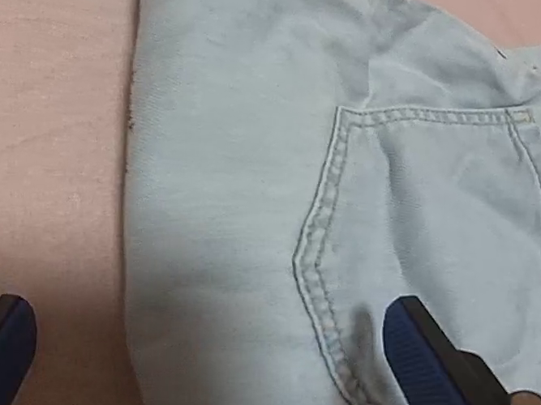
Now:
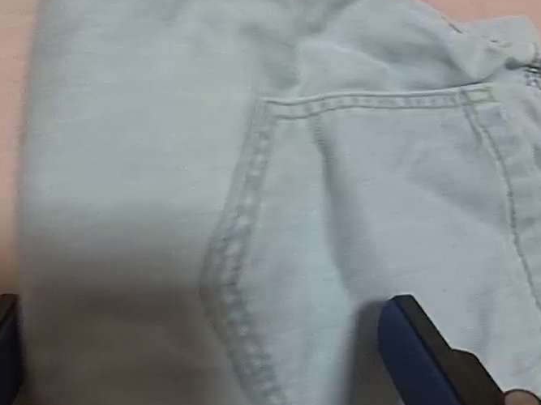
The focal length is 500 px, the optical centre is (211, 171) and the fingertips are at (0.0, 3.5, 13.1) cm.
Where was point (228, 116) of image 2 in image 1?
[315, 120]
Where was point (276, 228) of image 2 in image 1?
[350, 220]
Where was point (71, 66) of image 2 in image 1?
[182, 67]
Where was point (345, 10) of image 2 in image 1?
[409, 33]
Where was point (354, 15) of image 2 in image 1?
[417, 38]
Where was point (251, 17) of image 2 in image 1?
[333, 34]
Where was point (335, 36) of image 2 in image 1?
[400, 56]
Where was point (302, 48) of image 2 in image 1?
[372, 65]
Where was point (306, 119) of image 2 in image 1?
[374, 127]
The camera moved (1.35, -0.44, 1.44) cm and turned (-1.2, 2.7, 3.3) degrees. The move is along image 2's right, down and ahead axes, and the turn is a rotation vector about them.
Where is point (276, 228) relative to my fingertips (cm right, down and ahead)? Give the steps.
Match in image 1: (350, 220)
Lens distortion: too large to triangulate
Depth by eye ≈ 10.9 cm
Right of the camera = (x - centre x) · depth / focal length = (276 - 211) · 10.9 / 500 = 1.4 cm
Down from the camera = (y - centre y) · depth / focal length = (228 - 171) · 10.9 / 500 = 1.2 cm
Offset = (right, down, depth) - fingertips = (1.4, 1.2, 10.9) - (0.0, 3.5, 13.1) = (1.4, -2.3, -2.2) cm
Between the fingers? no
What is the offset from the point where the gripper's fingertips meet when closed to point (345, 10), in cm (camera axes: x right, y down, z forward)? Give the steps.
Match in image 1: (409, 33)
Lens distortion: too large to triangulate
Depth by eye ≈ 14.1 cm
Right of the camera ≈ 4.0 cm
Down from the camera ≈ -4.9 cm
Offset = (right, down, depth) - fingertips = (4.0, -4.9, 14.1) - (0.0, 3.5, 13.1) = (4.0, -8.4, 1.0) cm
Between the fingers? no
